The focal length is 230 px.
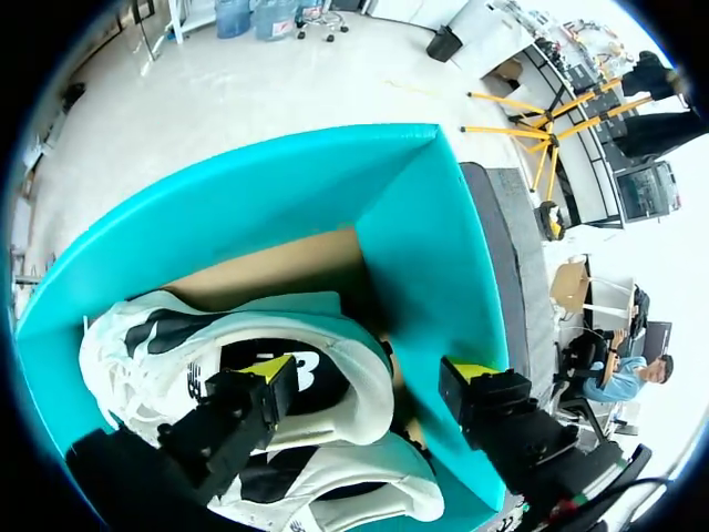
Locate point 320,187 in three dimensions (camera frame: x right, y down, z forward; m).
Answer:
(-0.022, -0.039, 0.099)

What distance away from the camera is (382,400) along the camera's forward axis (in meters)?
0.09

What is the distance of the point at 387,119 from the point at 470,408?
136.6 cm

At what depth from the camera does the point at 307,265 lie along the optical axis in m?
0.19

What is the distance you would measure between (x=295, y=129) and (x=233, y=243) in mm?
1094

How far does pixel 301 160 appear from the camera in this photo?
2.72 inches

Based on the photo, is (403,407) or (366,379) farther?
(403,407)

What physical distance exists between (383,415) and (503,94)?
2.71 meters

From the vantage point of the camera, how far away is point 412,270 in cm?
13.3

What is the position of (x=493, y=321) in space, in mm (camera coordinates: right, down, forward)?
(51, 20, 85)

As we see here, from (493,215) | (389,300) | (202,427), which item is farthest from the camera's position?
(493,215)

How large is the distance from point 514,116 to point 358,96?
1.48 metres

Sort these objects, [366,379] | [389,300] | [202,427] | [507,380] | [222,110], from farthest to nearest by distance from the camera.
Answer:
1. [222,110]
2. [389,300]
3. [366,379]
4. [507,380]
5. [202,427]

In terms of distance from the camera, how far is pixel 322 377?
0.474 ft

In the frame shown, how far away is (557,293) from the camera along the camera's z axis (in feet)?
4.59

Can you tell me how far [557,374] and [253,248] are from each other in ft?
7.42

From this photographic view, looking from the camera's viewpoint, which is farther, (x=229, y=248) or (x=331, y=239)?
(x=331, y=239)

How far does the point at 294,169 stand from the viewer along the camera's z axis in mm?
73

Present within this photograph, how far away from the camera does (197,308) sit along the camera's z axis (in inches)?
6.22

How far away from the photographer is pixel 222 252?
0.454ft

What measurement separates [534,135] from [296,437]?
179.8cm

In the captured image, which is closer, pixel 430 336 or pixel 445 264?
pixel 445 264

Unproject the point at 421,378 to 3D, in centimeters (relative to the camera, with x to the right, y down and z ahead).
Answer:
(4.1, 8.4, 16.9)
